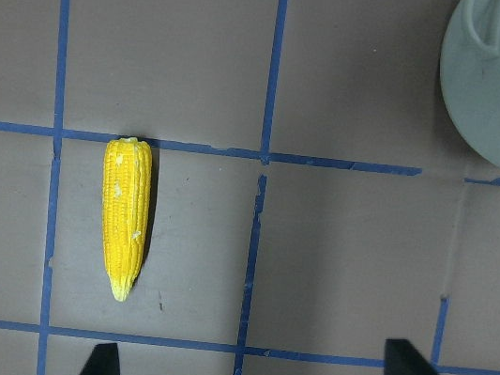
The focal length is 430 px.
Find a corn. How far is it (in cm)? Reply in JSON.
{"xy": [128, 160], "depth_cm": 46.1}
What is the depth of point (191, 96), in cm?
49.4
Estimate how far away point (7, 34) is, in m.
0.483
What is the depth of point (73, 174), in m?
0.507
